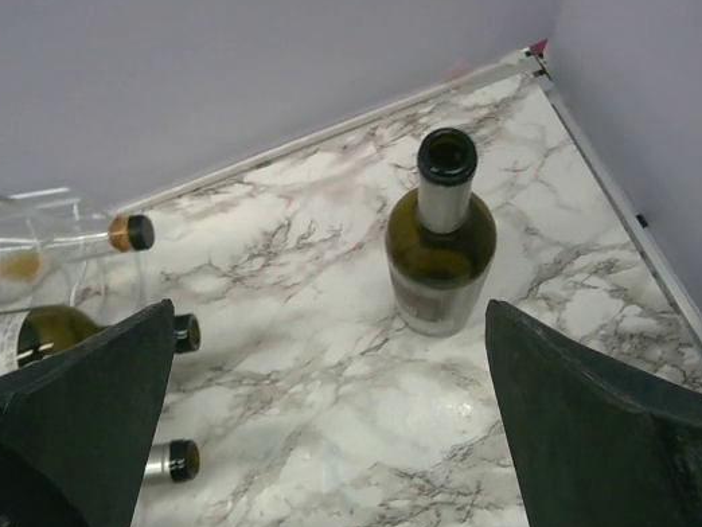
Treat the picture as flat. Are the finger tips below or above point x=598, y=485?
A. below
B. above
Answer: B
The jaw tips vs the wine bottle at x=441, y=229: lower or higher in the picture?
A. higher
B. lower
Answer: B
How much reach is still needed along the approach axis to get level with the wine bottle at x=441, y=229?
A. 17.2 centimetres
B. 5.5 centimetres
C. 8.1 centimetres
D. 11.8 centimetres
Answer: D
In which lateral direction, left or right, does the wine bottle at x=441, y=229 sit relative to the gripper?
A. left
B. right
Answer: B
